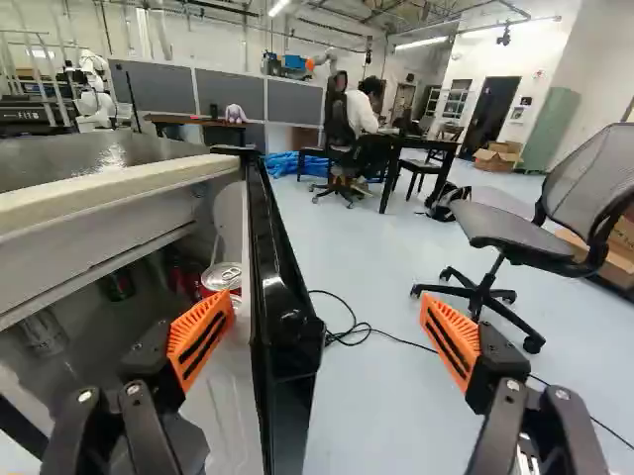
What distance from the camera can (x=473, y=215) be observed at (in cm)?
111.7

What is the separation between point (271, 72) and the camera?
126.14 inches

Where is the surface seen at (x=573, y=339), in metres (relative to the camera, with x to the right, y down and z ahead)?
(1.337, 0.496, 1.248)

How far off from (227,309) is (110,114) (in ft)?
10.38

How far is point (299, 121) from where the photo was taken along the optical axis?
369.2 centimetres

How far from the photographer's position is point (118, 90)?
2.33 m

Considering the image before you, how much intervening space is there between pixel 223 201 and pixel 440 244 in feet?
6.39

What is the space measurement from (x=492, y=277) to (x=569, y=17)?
714.6cm

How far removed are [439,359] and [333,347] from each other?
0.48m

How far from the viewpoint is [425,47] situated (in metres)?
7.07

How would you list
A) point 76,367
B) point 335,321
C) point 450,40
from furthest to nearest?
point 450,40 → point 335,321 → point 76,367

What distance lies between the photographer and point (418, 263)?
5.740 ft

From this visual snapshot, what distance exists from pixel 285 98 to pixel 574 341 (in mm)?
3980

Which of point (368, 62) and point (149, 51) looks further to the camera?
point (368, 62)

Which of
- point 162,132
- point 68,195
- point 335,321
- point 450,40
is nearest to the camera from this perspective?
point 68,195

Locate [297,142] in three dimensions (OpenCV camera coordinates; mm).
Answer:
(-493, -1761, 3872)

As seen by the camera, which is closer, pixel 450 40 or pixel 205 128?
pixel 205 128

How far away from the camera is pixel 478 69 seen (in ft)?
19.85

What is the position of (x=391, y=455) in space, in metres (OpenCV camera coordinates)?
(0.200, 0.647, 0.727)

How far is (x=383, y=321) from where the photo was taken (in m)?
1.22

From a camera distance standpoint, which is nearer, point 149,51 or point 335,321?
point 335,321

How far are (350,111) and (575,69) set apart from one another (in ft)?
21.63

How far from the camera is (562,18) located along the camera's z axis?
14.838ft
